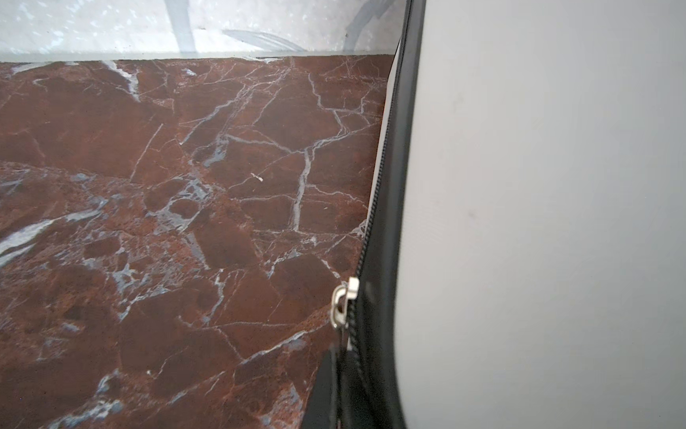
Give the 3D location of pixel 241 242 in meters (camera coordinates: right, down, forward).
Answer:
(-0.076, 0.020, 0.199)

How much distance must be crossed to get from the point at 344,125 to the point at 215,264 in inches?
6.90

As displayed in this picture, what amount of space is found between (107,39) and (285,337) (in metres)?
0.34

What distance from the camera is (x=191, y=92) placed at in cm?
26.0

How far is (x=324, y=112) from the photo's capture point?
0.28 metres

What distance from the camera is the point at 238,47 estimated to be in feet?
1.05

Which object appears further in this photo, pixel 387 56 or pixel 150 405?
pixel 387 56

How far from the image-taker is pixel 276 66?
30.2 cm

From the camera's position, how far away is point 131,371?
151 mm

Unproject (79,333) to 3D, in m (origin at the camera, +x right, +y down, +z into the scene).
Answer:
(-0.156, 0.065, 0.155)

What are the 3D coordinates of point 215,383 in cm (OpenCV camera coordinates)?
(-7.6, 9.3, 15.6)

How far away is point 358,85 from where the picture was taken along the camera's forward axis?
313 millimetres

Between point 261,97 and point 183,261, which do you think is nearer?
point 183,261

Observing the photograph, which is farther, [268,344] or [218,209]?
[218,209]

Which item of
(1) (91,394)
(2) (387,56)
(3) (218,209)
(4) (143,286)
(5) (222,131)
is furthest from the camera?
(2) (387,56)

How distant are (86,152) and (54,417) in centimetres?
17.1

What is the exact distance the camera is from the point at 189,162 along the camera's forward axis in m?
0.22

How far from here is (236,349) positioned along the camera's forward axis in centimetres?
16.6

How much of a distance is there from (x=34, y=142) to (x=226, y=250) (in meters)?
0.18

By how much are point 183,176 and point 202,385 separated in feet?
0.47

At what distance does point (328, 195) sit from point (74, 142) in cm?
20.9

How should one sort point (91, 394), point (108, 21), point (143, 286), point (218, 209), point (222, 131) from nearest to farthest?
point (91, 394) → point (143, 286) → point (218, 209) → point (222, 131) → point (108, 21)

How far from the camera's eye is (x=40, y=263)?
16.8 centimetres
